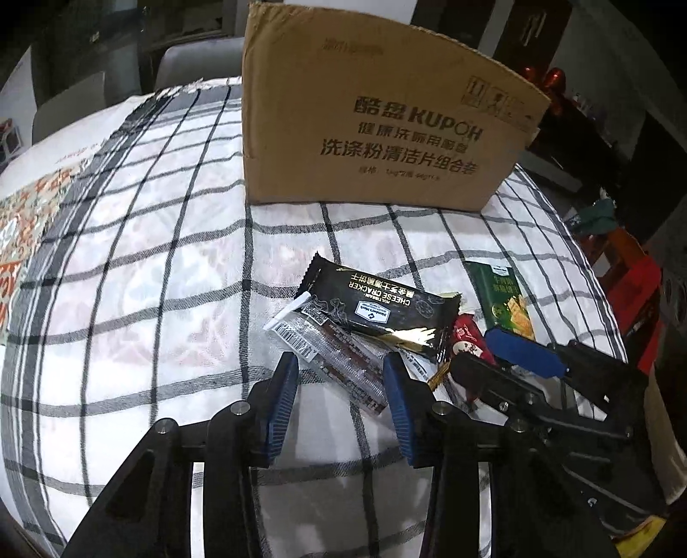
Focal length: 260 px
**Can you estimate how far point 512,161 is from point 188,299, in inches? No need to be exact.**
11 in

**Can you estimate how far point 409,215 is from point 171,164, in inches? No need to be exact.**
10 in

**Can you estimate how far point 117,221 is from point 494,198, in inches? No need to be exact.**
16 in

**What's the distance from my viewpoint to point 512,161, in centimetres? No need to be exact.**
18 cm

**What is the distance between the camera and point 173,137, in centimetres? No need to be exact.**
24 cm

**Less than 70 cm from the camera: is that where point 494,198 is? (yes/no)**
Yes

